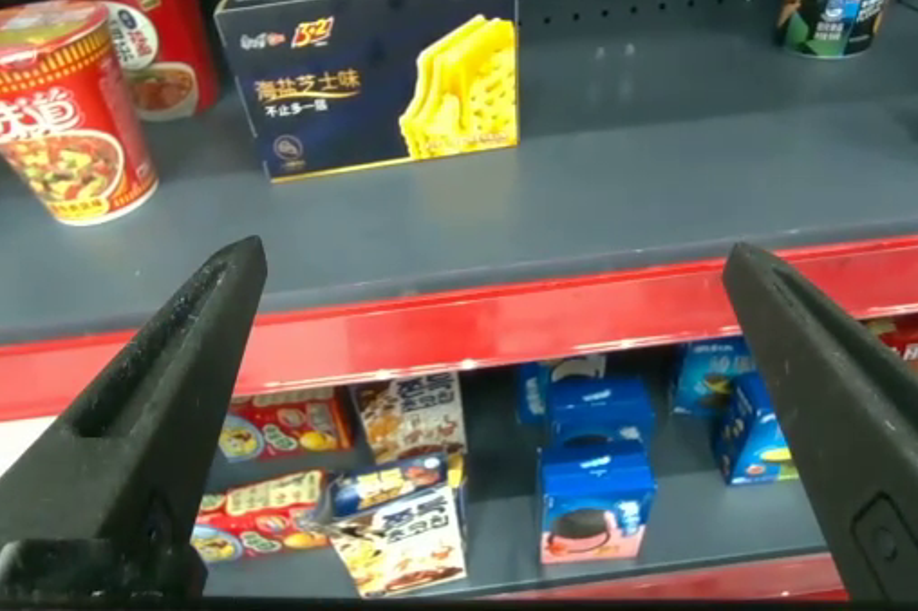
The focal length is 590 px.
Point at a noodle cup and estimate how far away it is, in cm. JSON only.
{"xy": [24, 65], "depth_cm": 26.9}
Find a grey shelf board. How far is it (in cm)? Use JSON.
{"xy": [707, 141], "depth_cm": 35.6}
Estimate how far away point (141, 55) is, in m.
0.381
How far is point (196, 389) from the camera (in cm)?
8.9
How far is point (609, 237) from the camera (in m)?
0.292
